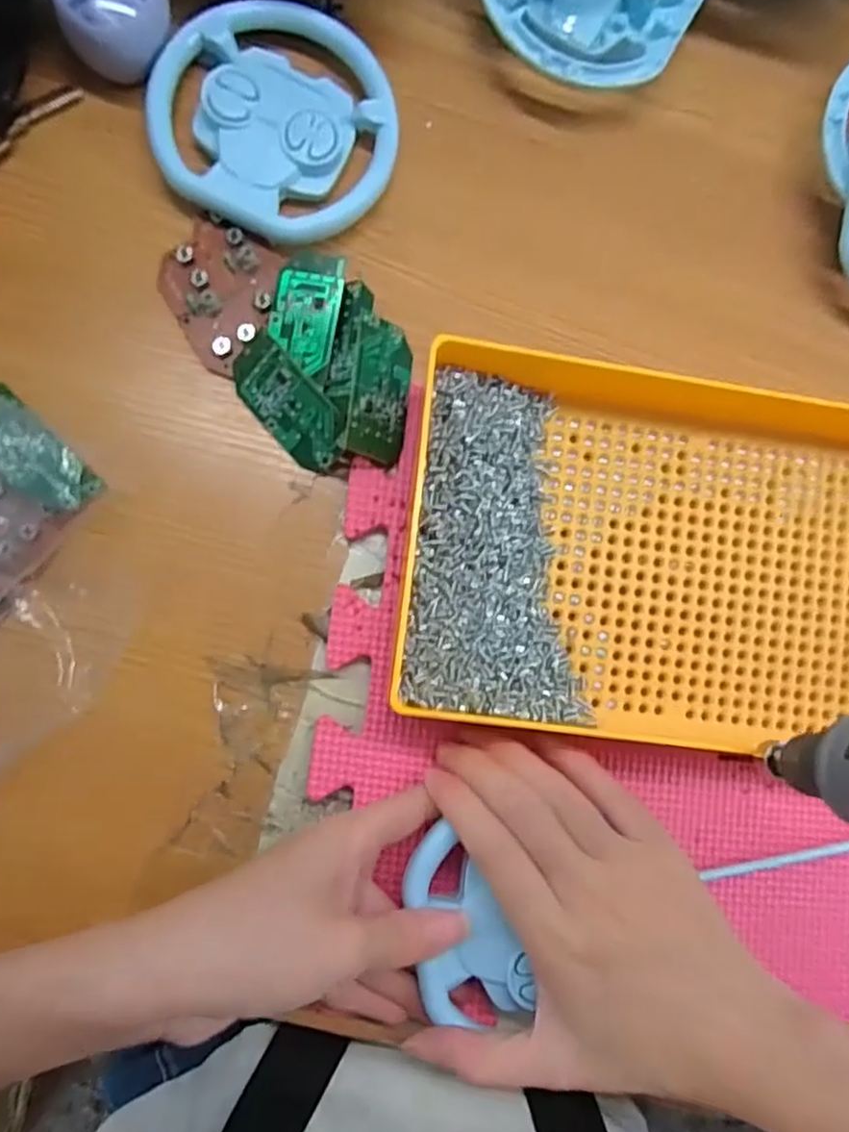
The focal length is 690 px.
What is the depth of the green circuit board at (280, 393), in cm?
29.4
